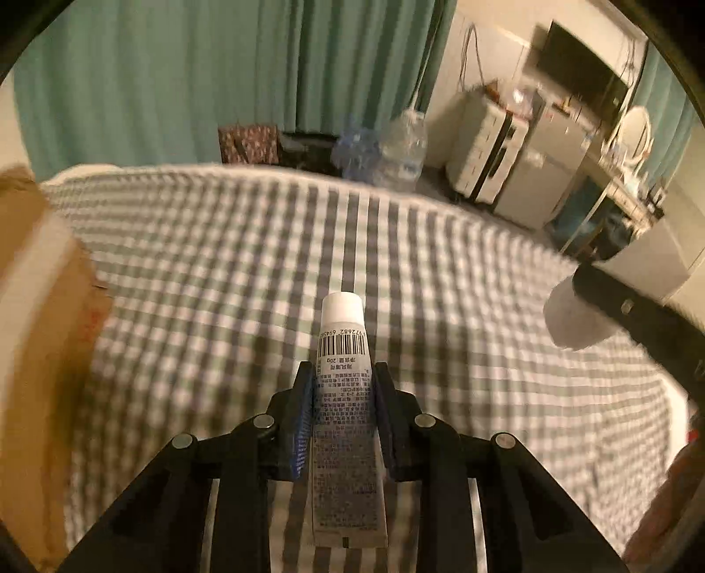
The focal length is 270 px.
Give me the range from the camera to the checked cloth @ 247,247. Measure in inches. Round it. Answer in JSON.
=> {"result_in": 8}
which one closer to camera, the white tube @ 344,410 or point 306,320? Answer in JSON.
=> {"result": "white tube @ 344,410"}
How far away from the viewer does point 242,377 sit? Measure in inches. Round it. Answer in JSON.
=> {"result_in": 6}
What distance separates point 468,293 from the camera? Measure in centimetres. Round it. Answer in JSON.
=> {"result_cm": 20}
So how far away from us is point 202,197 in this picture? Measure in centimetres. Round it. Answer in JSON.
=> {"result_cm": 21}
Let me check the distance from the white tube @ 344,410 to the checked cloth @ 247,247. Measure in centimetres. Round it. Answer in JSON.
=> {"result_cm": 14}
